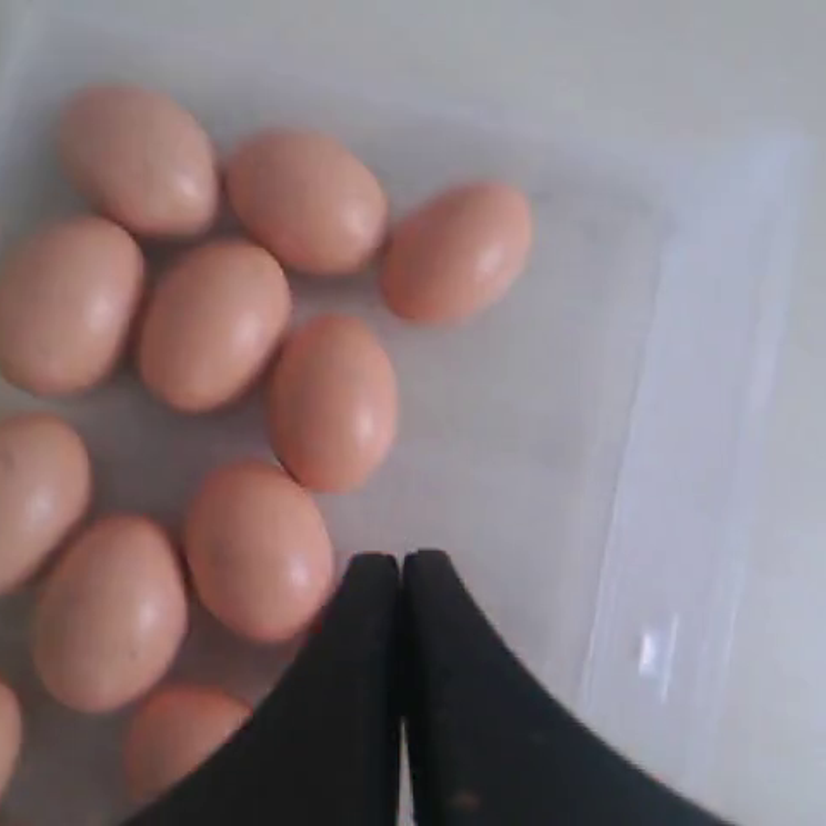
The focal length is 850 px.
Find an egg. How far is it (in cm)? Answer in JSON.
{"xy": [257, 551], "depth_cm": 23.7}
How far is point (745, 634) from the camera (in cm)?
31.3
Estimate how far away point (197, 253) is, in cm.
25.4
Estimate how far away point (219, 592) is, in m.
0.240
